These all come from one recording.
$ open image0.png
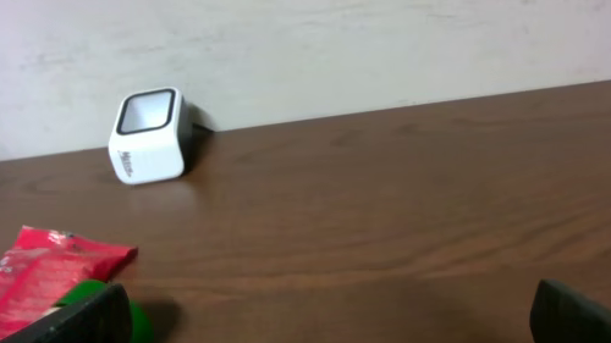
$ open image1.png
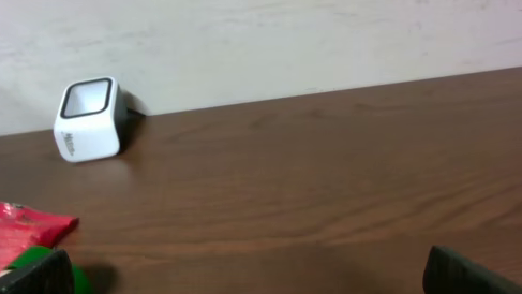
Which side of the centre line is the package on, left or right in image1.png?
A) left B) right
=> A
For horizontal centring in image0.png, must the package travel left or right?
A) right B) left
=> A
